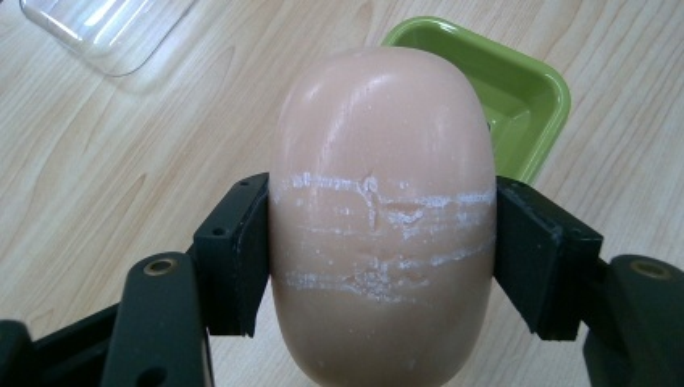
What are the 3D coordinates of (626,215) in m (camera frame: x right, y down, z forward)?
(0.145, 0.011, 0.177)

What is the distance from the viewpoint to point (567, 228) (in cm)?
6.7

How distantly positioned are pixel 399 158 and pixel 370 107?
1.3 cm

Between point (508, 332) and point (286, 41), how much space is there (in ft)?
0.698

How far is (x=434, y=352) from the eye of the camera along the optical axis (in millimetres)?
76

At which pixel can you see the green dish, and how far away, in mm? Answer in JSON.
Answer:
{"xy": [517, 89], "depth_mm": 176}

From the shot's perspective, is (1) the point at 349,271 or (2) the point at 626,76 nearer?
(1) the point at 349,271

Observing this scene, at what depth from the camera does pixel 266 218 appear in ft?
0.279

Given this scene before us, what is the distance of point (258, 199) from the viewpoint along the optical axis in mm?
84

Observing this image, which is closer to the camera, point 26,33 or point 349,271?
point 349,271

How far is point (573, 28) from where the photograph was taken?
203 mm

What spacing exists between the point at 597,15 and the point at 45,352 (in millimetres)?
278

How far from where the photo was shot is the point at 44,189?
227 millimetres

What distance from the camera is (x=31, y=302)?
20.8 centimetres

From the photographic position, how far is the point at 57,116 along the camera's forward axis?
240 millimetres

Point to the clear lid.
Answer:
[105,33]

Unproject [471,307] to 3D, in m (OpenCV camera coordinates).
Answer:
(0.029, 0.025, 0.078)

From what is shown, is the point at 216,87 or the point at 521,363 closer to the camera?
the point at 521,363
